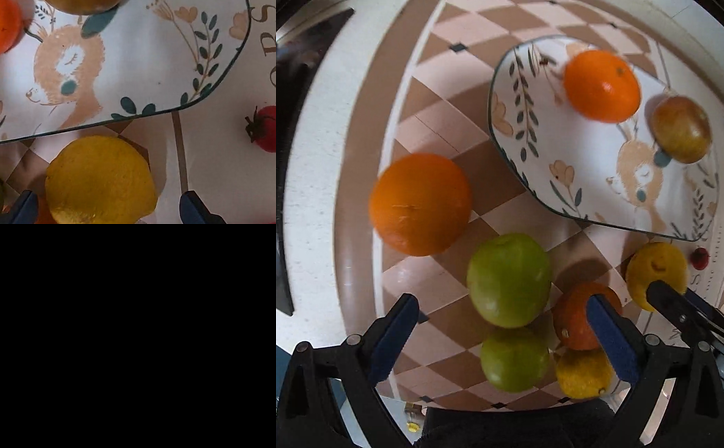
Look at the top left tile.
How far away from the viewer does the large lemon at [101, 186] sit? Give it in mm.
94 mm.

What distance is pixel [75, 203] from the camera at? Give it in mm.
92 mm.

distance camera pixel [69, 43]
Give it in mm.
152 mm.

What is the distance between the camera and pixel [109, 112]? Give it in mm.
124 mm.

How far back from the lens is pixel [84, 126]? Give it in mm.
124 mm.

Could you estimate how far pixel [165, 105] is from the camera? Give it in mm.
115 mm.

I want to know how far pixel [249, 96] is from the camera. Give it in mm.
131 mm.

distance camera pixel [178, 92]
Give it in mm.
118 mm.

